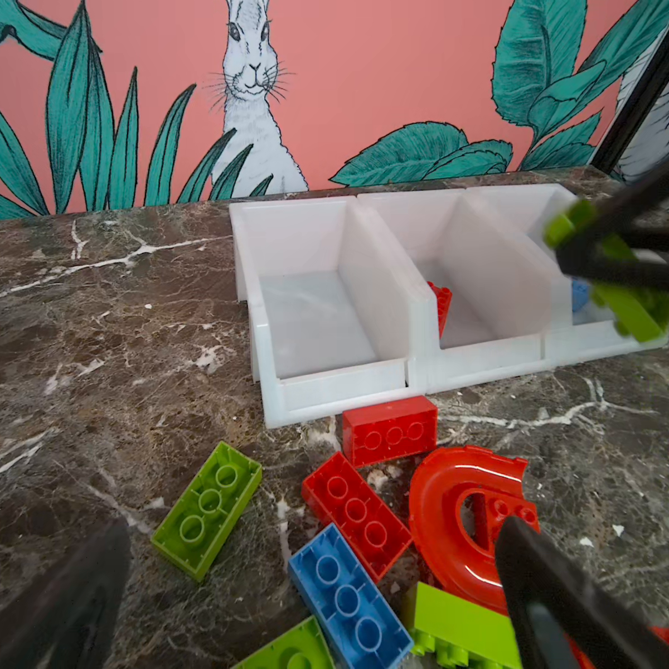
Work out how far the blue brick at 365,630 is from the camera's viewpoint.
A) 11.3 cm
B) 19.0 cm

B

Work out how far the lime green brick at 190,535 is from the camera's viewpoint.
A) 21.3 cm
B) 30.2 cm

A

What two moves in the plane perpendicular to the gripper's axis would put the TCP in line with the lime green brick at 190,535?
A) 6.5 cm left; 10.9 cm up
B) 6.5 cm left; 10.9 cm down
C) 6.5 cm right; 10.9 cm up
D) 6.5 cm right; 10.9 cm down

B

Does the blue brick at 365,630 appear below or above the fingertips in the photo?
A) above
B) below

B

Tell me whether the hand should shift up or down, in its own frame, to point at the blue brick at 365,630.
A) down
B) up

A

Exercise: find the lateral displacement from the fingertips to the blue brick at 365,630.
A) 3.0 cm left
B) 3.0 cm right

B

